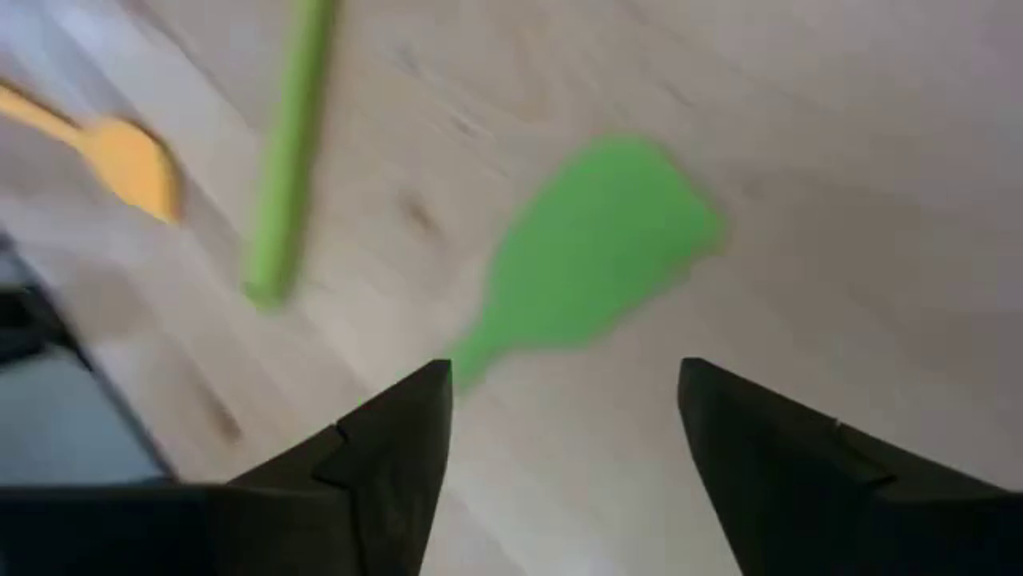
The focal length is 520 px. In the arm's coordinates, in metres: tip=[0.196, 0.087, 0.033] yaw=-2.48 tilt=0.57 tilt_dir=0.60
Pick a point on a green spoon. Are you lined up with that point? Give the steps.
Green spoon: at (616, 226)
Where the gripper would land: (624, 326)
Offset right in the image ≈ -0.004 m
Offset up in the image ≈ 0.026 m
Image right, in the arm's axes = (cos(yaw), sin(yaw)) = (cos(-2.48), sin(-2.48)) = (-0.789, -0.614)
Image up, in the arm's axes = (-sin(yaw), cos(yaw)) = (0.614, -0.789)
Move = offset right * image right + offset up * image up = -0.004 * (-0.789, -0.614) + 0.026 * (0.614, -0.789) = (0.019, -0.018) m
Target = tip + move = (0.196, 0.087) + (0.019, -0.018) = (0.215, 0.069) m
Distance to move = sqrt(0.019^2 + (-0.018)^2) = 0.026 m
Lined up (within 0.02 m)? 0.026 >= 0.02, so no
